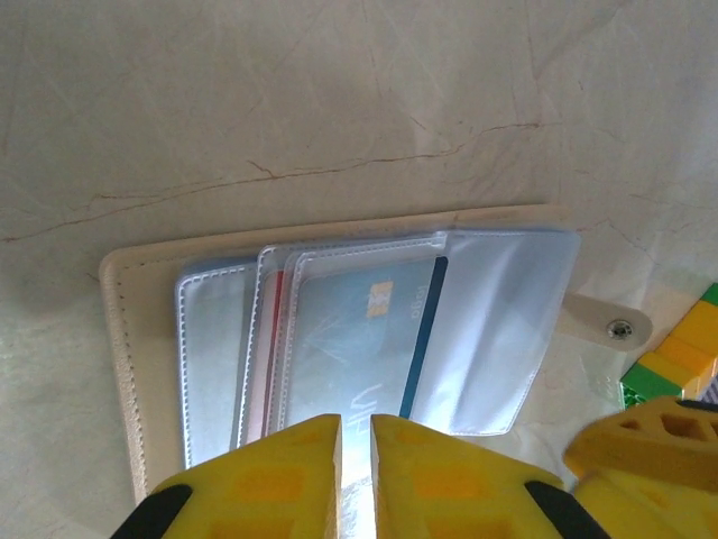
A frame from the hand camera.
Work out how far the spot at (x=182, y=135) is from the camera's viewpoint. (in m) 0.091 meters
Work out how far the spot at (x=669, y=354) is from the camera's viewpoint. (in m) 0.319 meters
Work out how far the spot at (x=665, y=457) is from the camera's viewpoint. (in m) 0.119 meters
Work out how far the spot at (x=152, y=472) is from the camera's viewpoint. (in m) 0.123 meters
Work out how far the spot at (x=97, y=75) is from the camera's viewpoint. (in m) 0.079 meters
